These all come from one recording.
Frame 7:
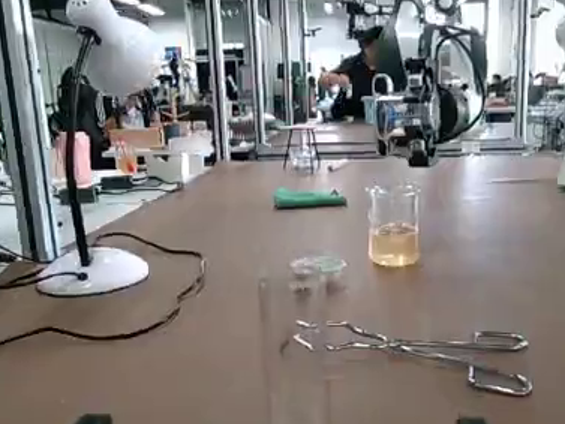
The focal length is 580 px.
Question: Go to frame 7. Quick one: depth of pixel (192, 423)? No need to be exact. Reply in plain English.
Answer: About 16 in.

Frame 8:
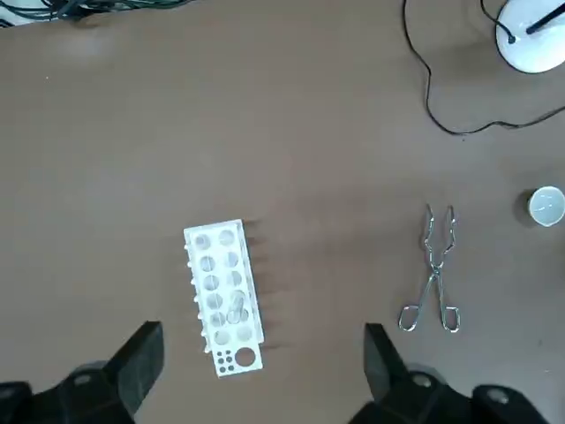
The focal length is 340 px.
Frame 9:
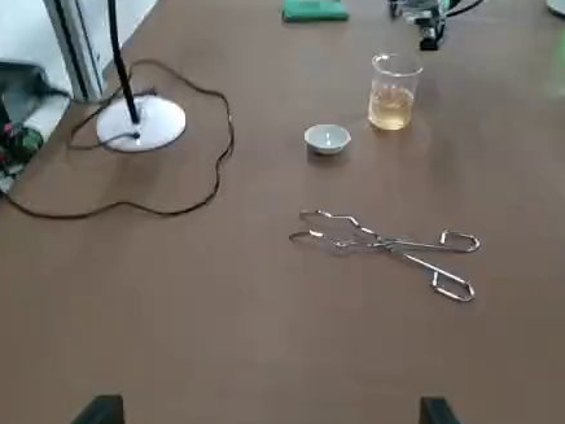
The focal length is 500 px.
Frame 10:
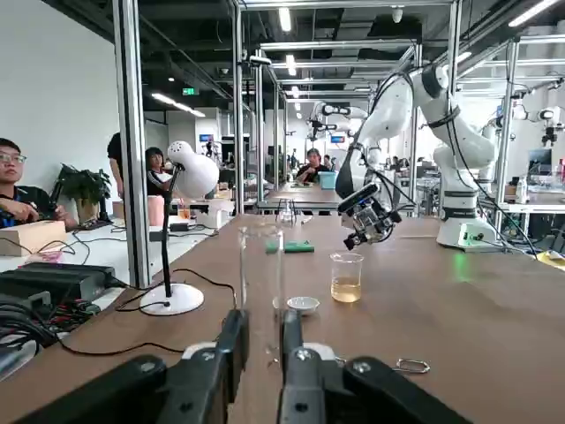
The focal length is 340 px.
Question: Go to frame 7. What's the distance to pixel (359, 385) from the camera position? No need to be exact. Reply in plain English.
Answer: 18 in, roughly.

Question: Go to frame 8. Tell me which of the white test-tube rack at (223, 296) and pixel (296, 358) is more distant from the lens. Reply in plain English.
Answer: Pixel (296, 358) is farther.

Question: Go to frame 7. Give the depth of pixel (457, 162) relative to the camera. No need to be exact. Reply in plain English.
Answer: That's 70 in.

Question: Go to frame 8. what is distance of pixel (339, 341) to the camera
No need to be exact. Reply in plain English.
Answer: Maybe 24 in.

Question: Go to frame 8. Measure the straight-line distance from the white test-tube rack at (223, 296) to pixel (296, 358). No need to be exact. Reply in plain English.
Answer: That's roughly 8 in.

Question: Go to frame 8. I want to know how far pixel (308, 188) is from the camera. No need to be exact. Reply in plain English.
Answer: Maybe 23 in.

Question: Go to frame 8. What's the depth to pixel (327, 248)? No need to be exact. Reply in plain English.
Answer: Estimated at 24 in.

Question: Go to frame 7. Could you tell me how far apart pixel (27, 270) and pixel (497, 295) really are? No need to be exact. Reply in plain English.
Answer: ~24 in

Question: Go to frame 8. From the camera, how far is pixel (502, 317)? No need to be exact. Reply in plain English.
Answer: Roughly 24 in from the viewpoint.

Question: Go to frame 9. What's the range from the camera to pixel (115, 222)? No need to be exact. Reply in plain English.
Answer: Roughly 26 in.

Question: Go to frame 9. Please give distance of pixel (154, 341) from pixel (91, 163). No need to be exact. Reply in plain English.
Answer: 13 in or so.

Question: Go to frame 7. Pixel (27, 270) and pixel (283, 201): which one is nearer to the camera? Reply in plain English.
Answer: Pixel (27, 270) is closer.

